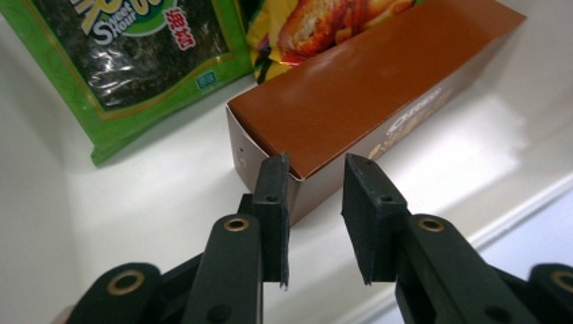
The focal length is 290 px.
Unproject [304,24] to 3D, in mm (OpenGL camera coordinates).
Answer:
(9, 68, -145)

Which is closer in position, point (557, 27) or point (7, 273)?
point (7, 273)

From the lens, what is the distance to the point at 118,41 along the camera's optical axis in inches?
5.57

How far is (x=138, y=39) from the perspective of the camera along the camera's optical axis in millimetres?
147

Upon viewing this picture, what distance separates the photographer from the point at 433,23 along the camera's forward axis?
0.16 m

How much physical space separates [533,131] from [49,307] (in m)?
0.26

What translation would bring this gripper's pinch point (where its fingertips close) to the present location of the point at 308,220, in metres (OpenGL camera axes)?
(0.002, -0.023, -0.039)

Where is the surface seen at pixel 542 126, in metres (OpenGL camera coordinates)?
(0.158, 0.022, -0.180)

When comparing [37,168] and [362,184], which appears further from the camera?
[37,168]

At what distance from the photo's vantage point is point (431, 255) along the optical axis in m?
0.06

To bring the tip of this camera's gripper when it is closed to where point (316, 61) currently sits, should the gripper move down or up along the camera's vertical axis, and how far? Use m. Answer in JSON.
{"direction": "up", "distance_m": 0.055}

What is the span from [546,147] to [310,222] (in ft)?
0.48

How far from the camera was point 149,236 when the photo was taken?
14.3cm

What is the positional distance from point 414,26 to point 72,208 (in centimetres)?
20.5

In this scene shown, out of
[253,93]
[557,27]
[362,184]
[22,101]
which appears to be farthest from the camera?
[557,27]

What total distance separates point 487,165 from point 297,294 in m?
0.14

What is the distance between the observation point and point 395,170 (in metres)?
0.17

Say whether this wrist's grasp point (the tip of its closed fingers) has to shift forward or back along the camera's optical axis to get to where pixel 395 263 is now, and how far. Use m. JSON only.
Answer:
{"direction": "back", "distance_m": 0.039}

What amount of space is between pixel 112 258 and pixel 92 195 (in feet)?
0.13

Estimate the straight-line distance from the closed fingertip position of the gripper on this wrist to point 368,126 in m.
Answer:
0.03

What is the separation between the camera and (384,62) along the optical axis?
143 millimetres

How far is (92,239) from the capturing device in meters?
0.14

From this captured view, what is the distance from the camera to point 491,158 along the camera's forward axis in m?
0.18

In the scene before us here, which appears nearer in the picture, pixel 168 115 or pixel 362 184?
pixel 362 184

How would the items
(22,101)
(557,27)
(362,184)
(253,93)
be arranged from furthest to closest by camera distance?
(557,27)
(22,101)
(253,93)
(362,184)

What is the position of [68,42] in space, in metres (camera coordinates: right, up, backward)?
(-0.097, 0.053, -0.128)

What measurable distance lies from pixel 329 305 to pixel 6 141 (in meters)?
0.15
